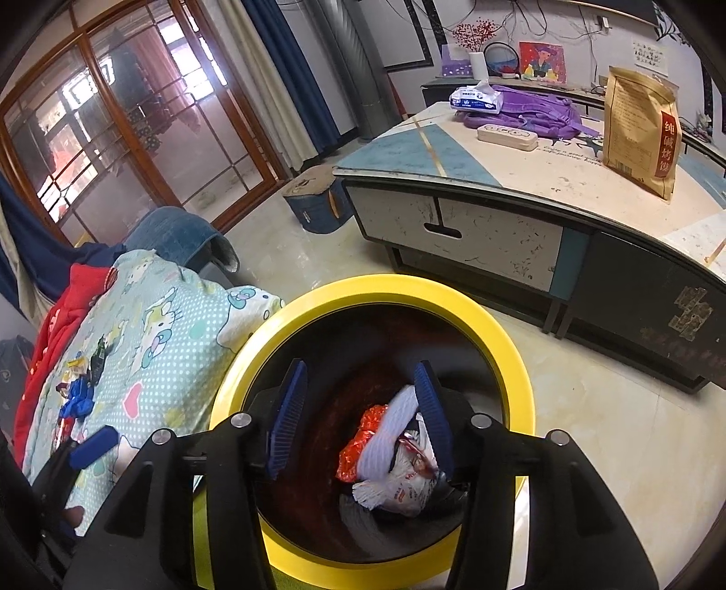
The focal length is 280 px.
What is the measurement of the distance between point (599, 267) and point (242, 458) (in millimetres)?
586

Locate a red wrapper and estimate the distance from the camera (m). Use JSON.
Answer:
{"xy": [359, 447], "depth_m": 0.367}

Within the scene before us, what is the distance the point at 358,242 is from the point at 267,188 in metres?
1.275

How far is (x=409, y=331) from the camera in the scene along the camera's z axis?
0.277 m

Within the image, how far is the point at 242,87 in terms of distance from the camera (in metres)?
1.434

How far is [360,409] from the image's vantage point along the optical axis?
401mm

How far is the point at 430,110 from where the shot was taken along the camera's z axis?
0.883 meters

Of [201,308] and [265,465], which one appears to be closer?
[265,465]

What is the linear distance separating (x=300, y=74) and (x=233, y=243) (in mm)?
1304

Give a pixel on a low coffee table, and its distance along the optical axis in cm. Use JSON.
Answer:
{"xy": [454, 164], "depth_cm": 54.3}

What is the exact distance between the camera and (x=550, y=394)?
54.4cm

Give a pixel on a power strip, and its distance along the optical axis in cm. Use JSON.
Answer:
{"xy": [506, 135], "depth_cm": 51.4}

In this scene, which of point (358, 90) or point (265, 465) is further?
point (358, 90)

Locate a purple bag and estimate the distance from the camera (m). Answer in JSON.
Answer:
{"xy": [531, 111], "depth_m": 0.543}

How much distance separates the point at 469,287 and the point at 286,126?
5.511ft

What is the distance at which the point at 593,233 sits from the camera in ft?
1.147

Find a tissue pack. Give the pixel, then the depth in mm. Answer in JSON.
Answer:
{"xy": [477, 100], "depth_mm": 608}

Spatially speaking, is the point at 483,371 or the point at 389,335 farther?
the point at 389,335

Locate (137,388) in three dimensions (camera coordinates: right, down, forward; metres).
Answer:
(-0.213, 0.086, 0.192)

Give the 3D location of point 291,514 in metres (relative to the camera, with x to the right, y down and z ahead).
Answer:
(-0.071, 0.223, 0.217)

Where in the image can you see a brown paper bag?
(640, 132)

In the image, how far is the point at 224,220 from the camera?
1.840 m

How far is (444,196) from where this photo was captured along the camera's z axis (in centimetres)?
55.4
